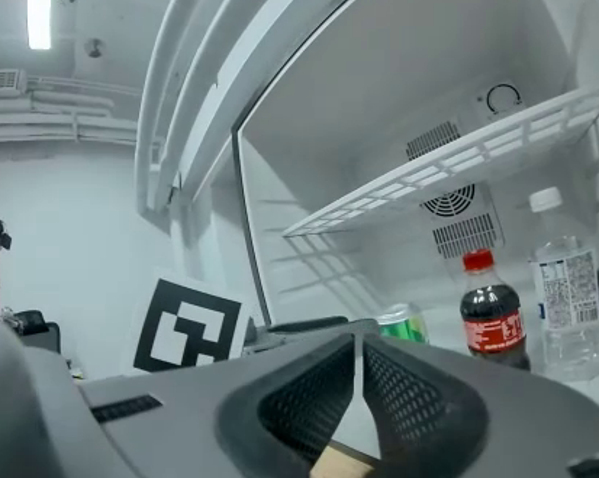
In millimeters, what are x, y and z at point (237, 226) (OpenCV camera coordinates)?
(-490, -94, 1761)

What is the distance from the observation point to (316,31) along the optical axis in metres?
0.16

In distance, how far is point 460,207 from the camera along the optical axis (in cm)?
24.0

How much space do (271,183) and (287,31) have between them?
3.229 ft

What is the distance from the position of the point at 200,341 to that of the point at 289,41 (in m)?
1.22

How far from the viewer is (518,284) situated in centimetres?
19.1

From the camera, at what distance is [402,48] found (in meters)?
0.17

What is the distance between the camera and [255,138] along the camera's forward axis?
307 mm

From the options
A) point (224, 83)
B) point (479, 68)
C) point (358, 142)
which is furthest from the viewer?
point (224, 83)

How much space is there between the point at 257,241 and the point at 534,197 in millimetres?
309

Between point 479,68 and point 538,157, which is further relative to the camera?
point 479,68

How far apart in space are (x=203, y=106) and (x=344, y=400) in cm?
154.3

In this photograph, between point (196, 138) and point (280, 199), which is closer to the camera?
point (280, 199)

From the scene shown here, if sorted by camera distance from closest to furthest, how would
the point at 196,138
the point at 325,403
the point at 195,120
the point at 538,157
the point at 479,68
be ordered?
the point at 325,403 < the point at 538,157 < the point at 479,68 < the point at 195,120 < the point at 196,138

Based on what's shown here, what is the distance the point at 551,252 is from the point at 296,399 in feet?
0.71

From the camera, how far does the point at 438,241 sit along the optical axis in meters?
0.28

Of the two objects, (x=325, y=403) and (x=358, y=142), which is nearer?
(x=325, y=403)

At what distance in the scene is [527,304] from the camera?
0.18 m

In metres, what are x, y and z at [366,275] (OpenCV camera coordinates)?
(0.114, 0.066, 0.367)

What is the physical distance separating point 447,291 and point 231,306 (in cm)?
29.9

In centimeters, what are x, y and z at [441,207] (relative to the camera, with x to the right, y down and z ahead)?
(19.6, -4.4, 26.0)

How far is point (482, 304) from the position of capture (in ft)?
0.48

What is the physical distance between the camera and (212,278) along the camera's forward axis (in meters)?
1.86
